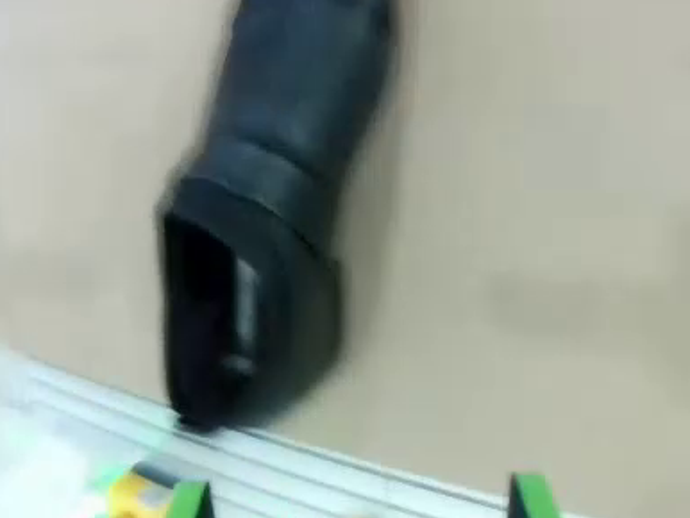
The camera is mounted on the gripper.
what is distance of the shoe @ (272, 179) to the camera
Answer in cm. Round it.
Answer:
It's about 26 cm away.
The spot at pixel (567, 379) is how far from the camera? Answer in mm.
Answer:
Estimated at 299 mm.
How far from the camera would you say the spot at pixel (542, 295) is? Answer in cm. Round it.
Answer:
Maybe 30 cm.
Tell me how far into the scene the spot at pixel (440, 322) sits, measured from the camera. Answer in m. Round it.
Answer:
The spot at pixel (440, 322) sits about 0.32 m away.
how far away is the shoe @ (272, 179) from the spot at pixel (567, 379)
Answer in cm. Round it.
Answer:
Approximately 17 cm.
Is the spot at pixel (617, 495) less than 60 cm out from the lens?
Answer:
yes
